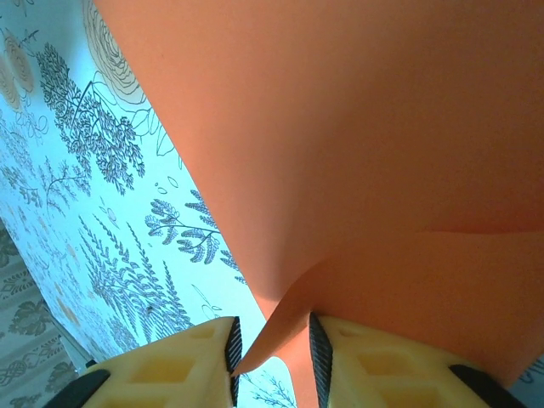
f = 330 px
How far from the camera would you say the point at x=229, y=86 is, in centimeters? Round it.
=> 8
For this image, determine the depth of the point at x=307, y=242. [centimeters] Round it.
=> 8
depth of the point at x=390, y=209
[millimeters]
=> 63
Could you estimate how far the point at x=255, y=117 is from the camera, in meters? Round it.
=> 0.08
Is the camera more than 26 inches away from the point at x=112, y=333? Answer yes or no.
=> no
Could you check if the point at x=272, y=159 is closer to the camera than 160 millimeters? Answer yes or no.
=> yes
